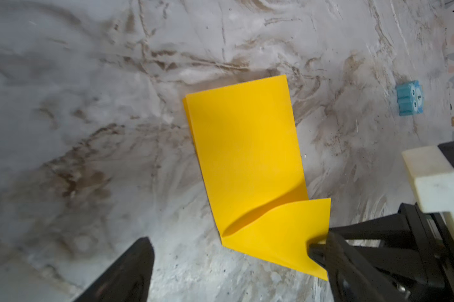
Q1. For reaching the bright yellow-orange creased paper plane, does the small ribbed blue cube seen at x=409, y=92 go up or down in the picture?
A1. down

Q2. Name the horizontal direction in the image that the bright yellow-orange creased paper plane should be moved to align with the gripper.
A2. left

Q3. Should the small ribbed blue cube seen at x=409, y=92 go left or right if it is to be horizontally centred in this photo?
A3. left

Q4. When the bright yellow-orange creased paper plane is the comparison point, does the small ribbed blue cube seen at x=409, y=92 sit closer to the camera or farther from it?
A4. farther

